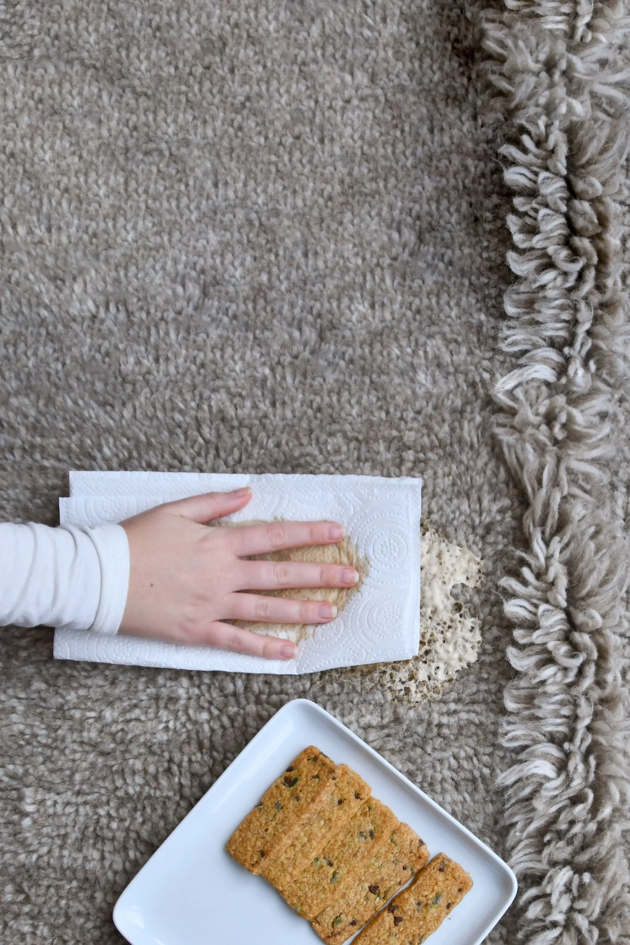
how far away is the white paper towel from the camera in this shot
0.882 metres
What is the true length of the white paper towel, not its size in pixels?
0.271 metres
So how far is the chocolate chip cracker at (318, 829) from the white paper towel at (292, 500)?
0.241 metres
